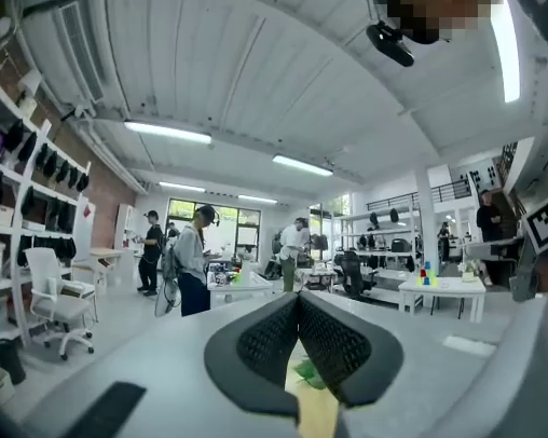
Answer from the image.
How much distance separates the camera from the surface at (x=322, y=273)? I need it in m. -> Around 2.878 m
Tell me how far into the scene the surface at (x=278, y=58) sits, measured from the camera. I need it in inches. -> Around 46.3 in
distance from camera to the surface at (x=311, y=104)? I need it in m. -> Around 1.722 m
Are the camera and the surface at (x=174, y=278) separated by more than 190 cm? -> No
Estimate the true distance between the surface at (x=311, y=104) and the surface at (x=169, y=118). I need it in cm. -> Around 207.0 cm
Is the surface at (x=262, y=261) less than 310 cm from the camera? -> No
